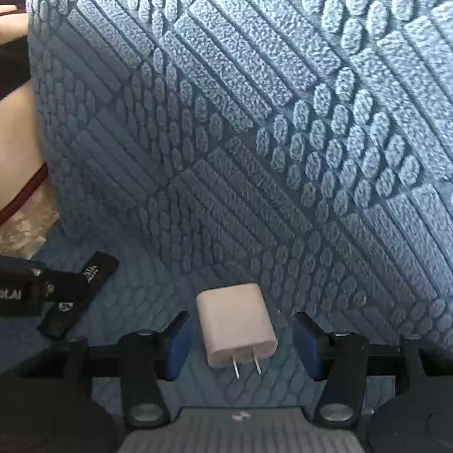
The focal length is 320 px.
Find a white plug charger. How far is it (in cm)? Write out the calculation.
Position in the image: (235, 325)
Endpoints: (229, 287), (244, 362)
Apparent size = √((244 - 229)² + (362 - 287)²) = 76 px
Actual size ≈ 4.9 cm
Distance = focal length · actual size / apparent size = 320 · 4.9 / 76 = 20.6 cm
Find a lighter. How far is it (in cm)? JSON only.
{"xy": [100, 266], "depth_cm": 23.6}
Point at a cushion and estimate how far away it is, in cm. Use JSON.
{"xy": [324, 146], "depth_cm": 13.1}
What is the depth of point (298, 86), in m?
0.12
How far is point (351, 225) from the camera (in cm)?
14.6
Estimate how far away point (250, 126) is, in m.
0.14
